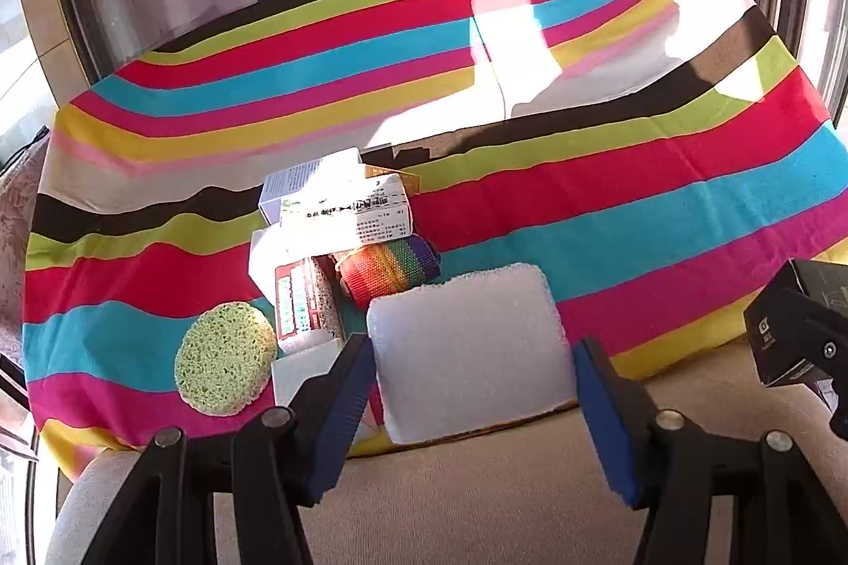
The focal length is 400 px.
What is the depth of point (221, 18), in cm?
46.6
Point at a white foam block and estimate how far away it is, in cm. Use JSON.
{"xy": [470, 352], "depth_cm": 10.5}
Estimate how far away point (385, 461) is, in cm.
16.4
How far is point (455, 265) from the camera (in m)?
0.246
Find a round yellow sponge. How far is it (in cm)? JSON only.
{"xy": [227, 352], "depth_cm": 19.4}
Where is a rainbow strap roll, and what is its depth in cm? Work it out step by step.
Pixel: (399, 265)
Edge pixels: (344, 286), (431, 246)
Span in the image = √((431 - 344)² + (286 - 246)²) = 96 px
Physical span ≈ 5.2 cm
Depth = focal length × physical span / span in the image = 400 × 5.2 / 96 = 21.7 cm
